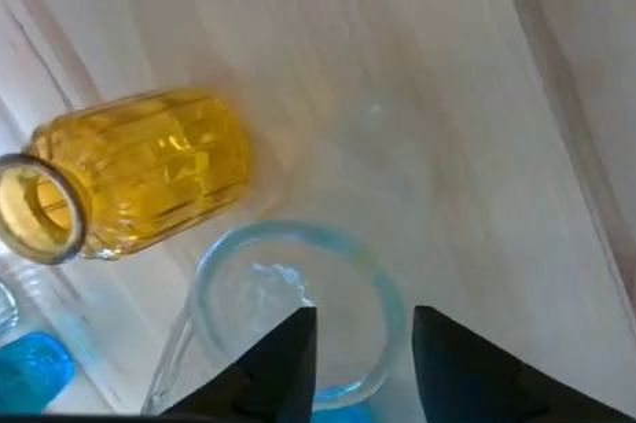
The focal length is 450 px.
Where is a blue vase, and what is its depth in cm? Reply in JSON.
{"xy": [11, 382], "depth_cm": 32.6}
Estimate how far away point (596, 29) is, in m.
0.22
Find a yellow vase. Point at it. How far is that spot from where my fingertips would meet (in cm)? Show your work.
Where the fingertips would meet: at (371, 329), depth ≈ 11.0 cm
Yellow vase: at (129, 169), depth ≈ 15.2 cm
Forward = object depth - fingertip depth = 15.2 - 11.0 = 4.2 cm
Right of the fingertips ≈ -7.9 cm
Down from the fingertips ≈ -4.7 cm
Distance = sqrt(forward^2 + right^2 + down^2) = sqrt(4.2^2 + (-7.9)^2 + (-4.7)^2) = 10.1 cm
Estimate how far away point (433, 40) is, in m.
0.20
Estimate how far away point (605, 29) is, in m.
0.22
